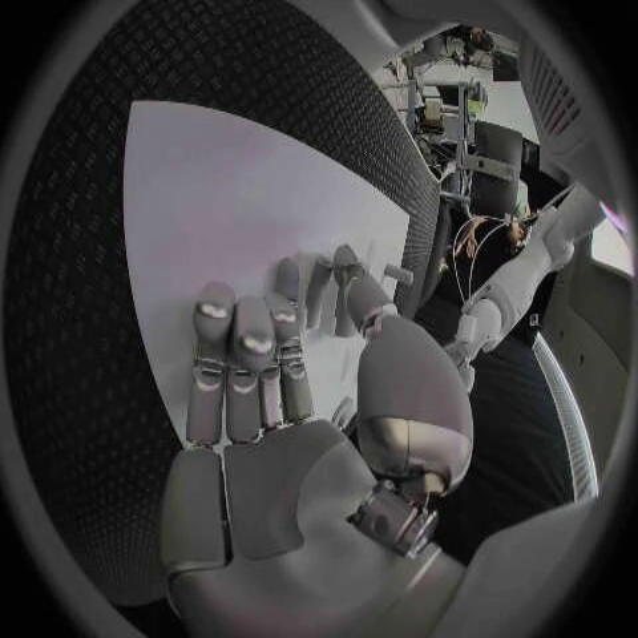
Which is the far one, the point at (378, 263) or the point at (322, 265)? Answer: The point at (378, 263)
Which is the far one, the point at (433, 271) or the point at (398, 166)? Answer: The point at (433, 271)
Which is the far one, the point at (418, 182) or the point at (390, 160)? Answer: The point at (418, 182)
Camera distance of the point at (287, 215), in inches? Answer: 4.7 inches
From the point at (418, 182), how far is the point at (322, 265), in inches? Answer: 13.2 inches
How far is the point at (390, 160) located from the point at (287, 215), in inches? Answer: 7.6 inches
